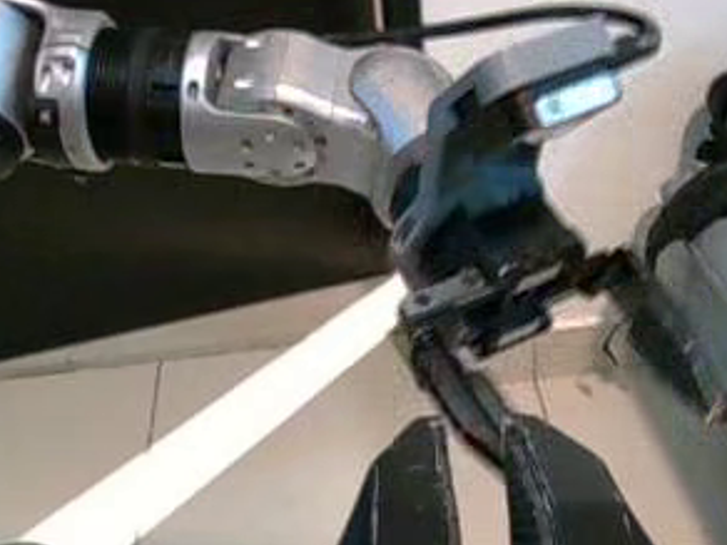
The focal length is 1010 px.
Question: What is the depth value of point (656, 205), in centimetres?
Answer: 124.0 cm

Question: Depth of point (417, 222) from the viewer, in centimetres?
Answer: 35.8 cm

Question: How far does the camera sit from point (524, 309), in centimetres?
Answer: 35.7 cm

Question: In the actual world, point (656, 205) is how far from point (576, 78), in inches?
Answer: 38.5 in

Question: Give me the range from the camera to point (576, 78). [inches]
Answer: 12.2 in

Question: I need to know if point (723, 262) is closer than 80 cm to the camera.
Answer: no

